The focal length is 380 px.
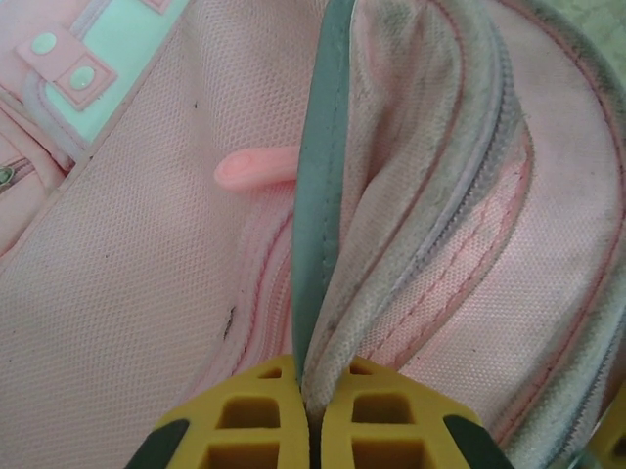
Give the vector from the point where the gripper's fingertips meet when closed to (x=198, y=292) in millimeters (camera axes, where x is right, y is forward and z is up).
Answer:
(-38, 35, 14)

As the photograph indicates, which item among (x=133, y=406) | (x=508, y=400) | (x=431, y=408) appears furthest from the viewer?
(x=133, y=406)

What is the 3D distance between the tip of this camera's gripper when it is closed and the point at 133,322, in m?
0.07

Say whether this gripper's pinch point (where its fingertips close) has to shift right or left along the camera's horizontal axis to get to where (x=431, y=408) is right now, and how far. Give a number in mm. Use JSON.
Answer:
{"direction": "right", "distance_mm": 20}

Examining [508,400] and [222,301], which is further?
[222,301]

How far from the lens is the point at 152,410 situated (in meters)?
0.12

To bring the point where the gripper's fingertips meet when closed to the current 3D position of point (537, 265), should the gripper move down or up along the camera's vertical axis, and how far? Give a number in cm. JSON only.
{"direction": "up", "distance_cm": 2.6}

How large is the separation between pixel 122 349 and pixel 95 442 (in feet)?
0.10

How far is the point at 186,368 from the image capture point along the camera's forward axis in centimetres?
12.4

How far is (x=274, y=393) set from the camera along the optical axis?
72mm

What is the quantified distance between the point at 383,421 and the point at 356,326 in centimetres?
1.9

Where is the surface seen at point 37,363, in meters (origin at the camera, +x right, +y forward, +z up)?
(-0.093, 0.129, -0.045)

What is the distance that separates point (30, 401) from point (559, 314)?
0.17m

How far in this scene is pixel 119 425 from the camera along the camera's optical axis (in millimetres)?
122

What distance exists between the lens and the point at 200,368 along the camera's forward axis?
0.12 m

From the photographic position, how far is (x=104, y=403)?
12.4cm

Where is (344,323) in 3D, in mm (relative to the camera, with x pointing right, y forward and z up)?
(7, 73, -18)

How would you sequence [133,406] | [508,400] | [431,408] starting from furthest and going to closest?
[133,406] → [508,400] → [431,408]

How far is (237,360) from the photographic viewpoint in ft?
0.38

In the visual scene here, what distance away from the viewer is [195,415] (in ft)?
0.21

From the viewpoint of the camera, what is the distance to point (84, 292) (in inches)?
5.17

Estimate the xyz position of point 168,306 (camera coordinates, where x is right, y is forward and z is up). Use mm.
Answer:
(-48, 130, -25)

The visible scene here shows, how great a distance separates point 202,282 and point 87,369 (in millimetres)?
48

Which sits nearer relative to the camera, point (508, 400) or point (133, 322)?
point (508, 400)

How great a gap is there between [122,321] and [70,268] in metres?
0.03

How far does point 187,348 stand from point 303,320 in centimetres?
6.0

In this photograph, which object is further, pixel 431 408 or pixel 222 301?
pixel 222 301
